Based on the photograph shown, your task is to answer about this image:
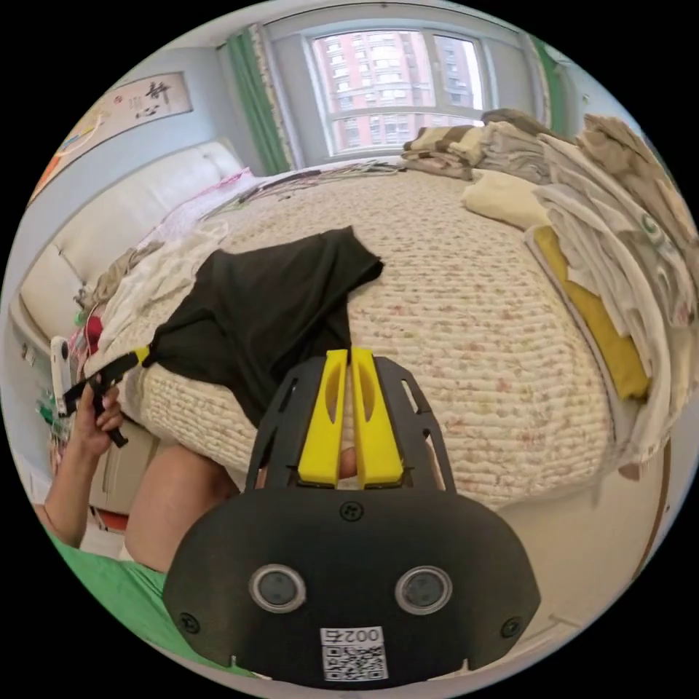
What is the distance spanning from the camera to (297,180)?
3.550 feet

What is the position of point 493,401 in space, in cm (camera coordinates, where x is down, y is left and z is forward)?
(4.6, -13.9, 17.1)

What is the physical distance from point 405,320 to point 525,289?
189mm

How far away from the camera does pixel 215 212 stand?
1067mm

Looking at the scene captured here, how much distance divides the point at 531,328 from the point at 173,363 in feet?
1.73

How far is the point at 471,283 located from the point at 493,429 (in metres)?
0.20

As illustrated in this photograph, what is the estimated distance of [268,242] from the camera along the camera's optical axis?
479mm

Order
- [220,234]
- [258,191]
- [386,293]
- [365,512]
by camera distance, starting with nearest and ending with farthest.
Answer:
1. [365,512]
2. [386,293]
3. [220,234]
4. [258,191]

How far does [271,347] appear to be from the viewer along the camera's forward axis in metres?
0.24

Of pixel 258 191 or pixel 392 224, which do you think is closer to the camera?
pixel 392 224

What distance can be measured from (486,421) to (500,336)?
104mm

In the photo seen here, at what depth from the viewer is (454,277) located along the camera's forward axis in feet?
0.88

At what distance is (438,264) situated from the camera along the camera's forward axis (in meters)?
0.29

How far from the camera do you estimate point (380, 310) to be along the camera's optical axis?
25.6cm

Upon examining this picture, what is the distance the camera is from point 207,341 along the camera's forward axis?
0.27m

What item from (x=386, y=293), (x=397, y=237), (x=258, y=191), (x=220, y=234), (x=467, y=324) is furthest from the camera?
(x=258, y=191)

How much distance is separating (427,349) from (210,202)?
2.12 metres

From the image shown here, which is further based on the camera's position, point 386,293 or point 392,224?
point 392,224

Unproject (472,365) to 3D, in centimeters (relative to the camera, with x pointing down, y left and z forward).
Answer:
(1.1, -12.7, 19.5)

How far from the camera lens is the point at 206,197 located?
119.7 centimetres

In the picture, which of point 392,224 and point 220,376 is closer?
point 220,376

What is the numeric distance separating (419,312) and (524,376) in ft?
0.48

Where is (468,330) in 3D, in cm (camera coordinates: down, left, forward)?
(-2.9, -13.7, 21.9)
